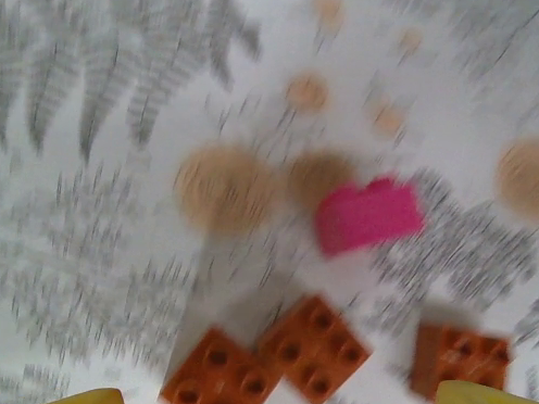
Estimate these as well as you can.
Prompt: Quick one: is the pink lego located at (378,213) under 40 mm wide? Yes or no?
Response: yes

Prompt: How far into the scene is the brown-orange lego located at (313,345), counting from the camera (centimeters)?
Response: That's 15.4 cm.

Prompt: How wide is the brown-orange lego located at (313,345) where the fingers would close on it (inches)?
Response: It measures about 1.3 in.

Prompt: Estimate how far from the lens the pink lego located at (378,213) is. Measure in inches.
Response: I'd say 6.0 in.

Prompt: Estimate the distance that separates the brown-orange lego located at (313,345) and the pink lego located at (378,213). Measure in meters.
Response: Looks like 0.053 m.

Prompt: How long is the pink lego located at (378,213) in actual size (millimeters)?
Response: Estimated 40 mm.

